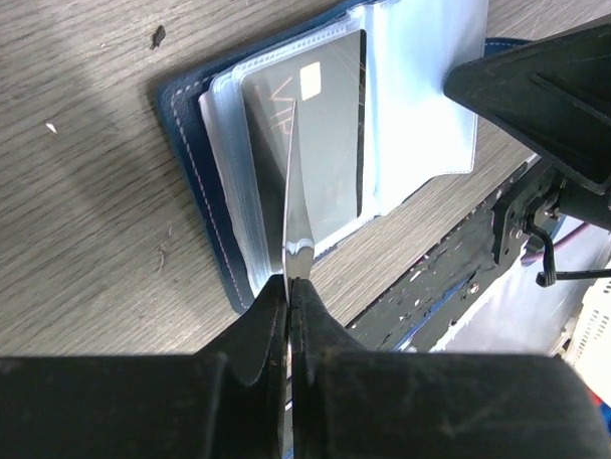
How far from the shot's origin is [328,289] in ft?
0.745

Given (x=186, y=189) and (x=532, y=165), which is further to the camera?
(x=532, y=165)

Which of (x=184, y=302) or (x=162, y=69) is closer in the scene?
(x=162, y=69)

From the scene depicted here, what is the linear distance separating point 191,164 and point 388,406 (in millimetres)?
117

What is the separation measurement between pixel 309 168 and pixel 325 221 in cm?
3.0

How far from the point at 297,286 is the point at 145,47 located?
8.0cm

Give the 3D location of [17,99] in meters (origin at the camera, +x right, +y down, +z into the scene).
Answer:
(-0.070, -0.032, 0.103)

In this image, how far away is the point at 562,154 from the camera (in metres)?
0.182

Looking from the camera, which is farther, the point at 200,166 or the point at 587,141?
the point at 587,141

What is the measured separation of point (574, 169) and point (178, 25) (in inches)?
6.24

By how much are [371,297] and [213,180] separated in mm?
148

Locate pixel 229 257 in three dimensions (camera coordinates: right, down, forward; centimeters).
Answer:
(-2.9, 1.0, 16.3)

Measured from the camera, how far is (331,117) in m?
0.162

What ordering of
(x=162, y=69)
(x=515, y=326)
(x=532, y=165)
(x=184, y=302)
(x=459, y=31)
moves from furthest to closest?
(x=515, y=326), (x=532, y=165), (x=459, y=31), (x=184, y=302), (x=162, y=69)

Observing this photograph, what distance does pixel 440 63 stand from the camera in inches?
7.63

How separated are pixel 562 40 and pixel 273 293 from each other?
0.146 m

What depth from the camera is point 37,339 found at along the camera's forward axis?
5.17 inches

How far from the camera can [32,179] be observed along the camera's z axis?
11.2cm

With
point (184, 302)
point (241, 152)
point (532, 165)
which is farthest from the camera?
point (532, 165)

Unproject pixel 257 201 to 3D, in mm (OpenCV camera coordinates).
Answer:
(-18, -10, 158)

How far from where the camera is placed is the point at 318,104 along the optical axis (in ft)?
0.511

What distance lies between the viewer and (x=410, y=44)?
175 millimetres

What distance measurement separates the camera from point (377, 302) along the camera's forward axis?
10.61 inches
